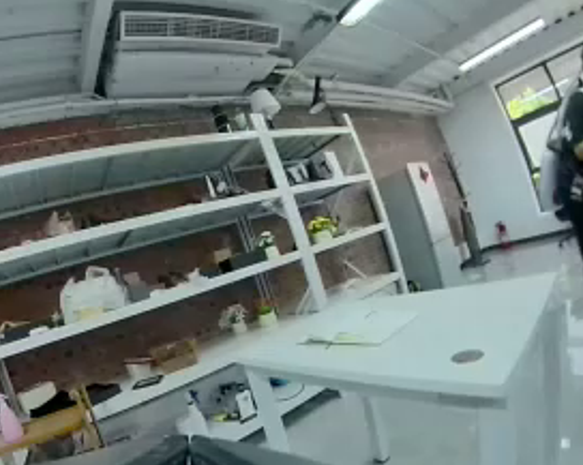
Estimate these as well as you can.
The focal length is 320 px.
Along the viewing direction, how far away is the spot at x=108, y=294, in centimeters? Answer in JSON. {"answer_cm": 141.3}
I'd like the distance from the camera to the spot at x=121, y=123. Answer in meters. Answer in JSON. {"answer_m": 2.273}
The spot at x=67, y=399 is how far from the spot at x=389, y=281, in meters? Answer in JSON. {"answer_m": 2.407}
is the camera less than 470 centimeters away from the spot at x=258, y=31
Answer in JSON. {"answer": true}
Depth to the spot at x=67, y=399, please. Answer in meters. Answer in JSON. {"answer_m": 1.208}
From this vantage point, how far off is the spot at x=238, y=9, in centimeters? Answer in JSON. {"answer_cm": 234.3}
